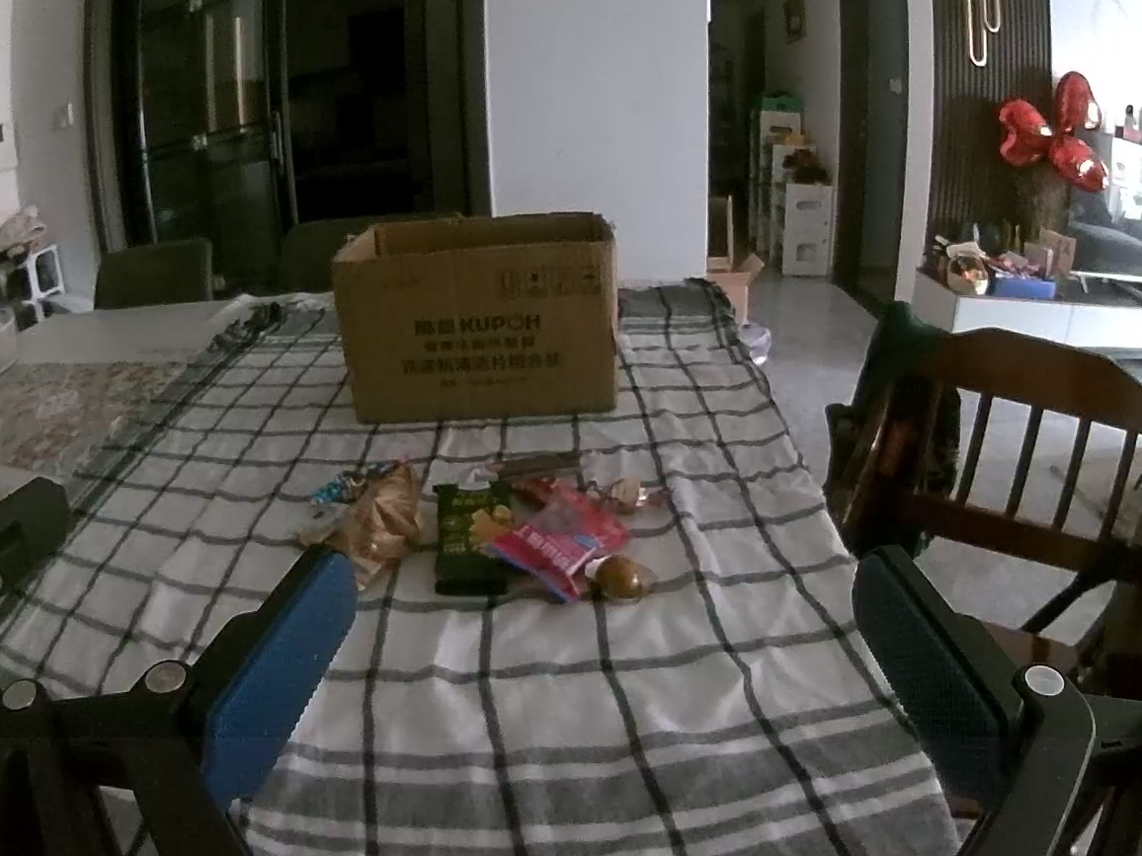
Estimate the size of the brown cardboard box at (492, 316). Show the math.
Physical size ≈ 22.7 cm
Opposite edges: (340, 324), (615, 310)
Size in the image = √((615 - 340)² + (324 - 310)²) = 275 px
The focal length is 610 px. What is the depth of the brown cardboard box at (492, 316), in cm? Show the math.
Depth = focal length × physical size / size in the image = 610 × 22.7 / 275 = 50.4 cm
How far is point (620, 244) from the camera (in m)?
1.667
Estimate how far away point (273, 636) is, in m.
0.074
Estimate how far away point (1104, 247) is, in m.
2.222
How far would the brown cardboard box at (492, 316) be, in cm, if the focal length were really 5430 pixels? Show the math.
Depth = focal length × physical size / size in the image = 5430 × 22.7 / 275 = 448.2 cm
